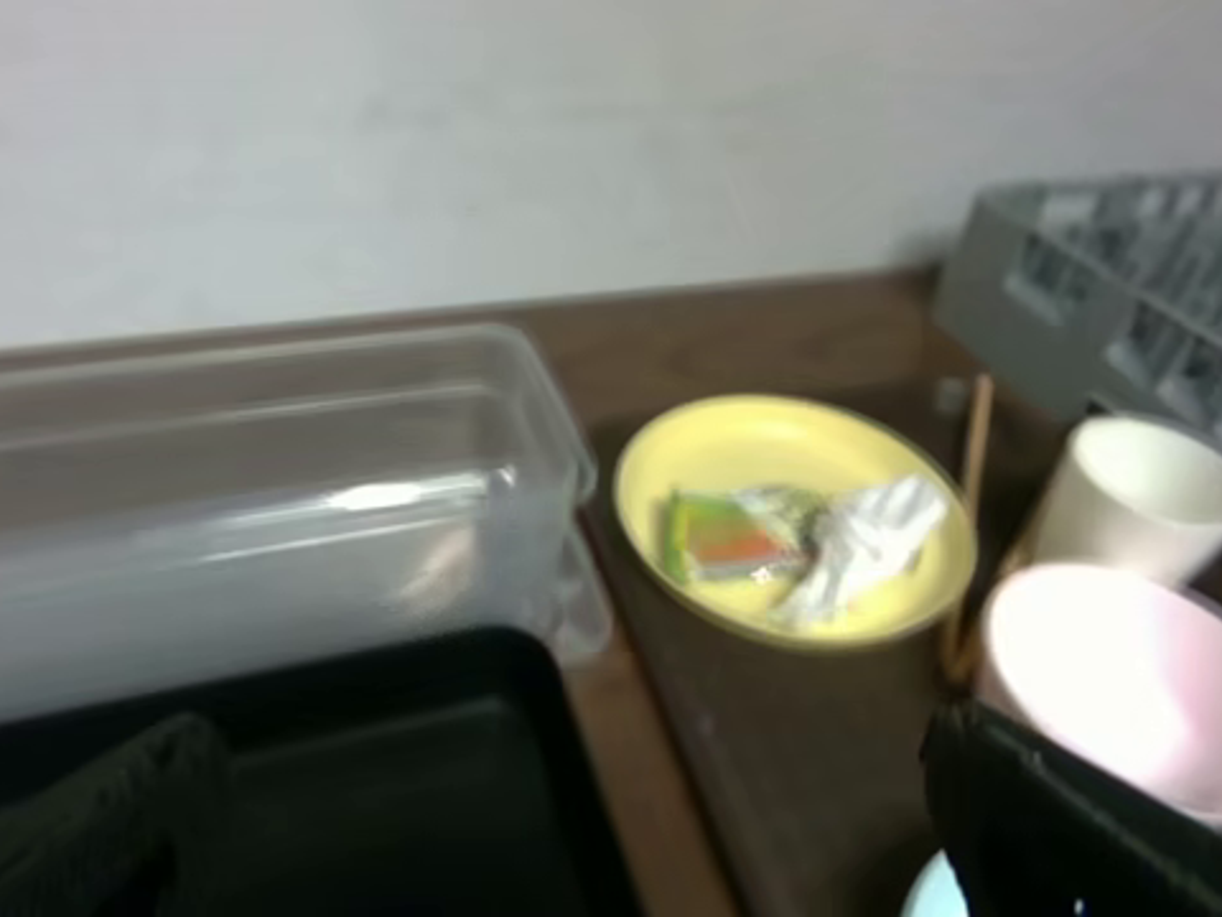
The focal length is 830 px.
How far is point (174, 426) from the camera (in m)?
0.398
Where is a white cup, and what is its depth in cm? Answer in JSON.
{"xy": [1177, 487], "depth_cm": 38.7}
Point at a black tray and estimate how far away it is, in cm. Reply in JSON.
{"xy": [418, 803], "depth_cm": 32.0}
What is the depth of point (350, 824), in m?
0.312
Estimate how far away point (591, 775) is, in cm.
29.7
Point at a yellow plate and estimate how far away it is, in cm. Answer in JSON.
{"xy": [742, 441], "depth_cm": 50.2}
